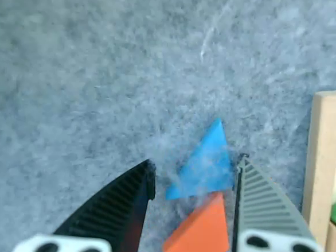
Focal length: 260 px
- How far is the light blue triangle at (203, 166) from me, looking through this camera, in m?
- That's 0.124m.
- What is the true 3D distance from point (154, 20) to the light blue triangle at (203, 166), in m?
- Somewhere around 0.069m.
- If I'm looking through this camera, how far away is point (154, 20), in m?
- The depth is 0.108m.
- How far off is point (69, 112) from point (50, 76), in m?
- Estimated: 0.018m.
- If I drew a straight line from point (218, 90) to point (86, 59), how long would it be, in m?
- Just about 0.060m.
